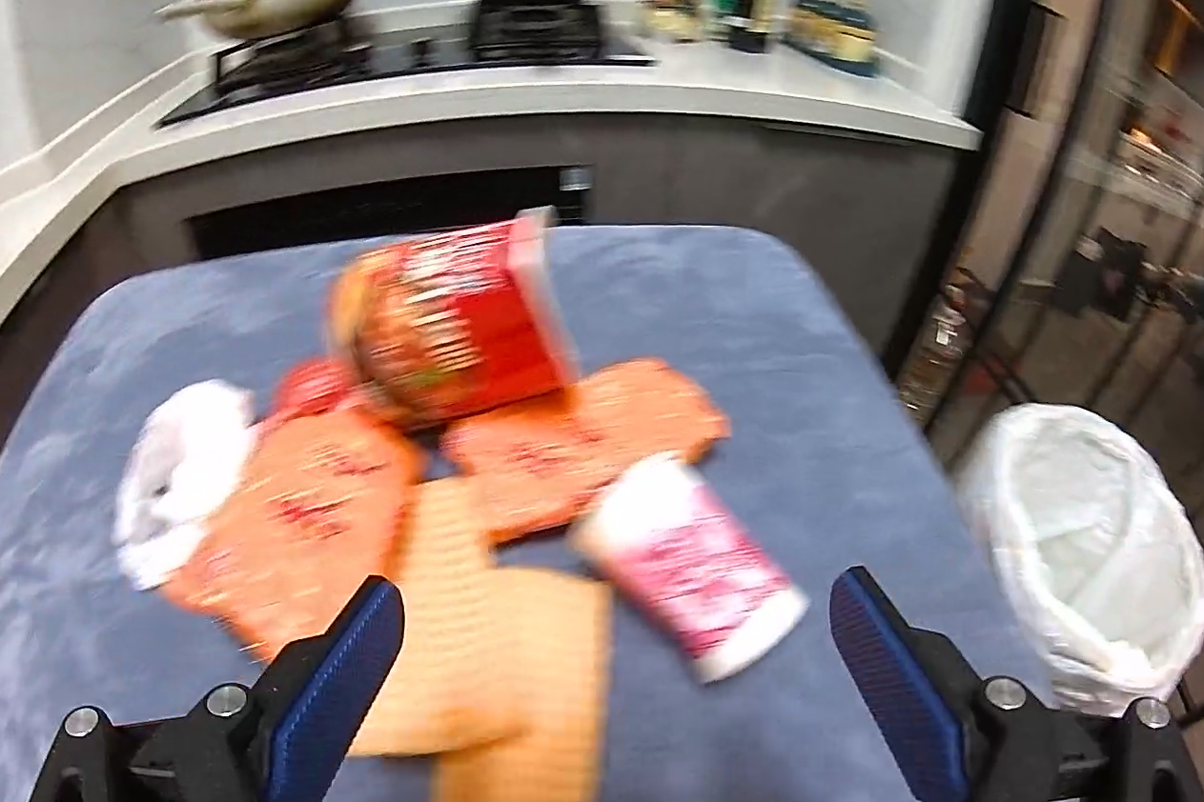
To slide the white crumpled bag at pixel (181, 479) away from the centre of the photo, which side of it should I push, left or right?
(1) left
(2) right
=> 2
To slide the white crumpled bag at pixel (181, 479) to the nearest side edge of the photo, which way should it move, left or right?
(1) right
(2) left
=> 2
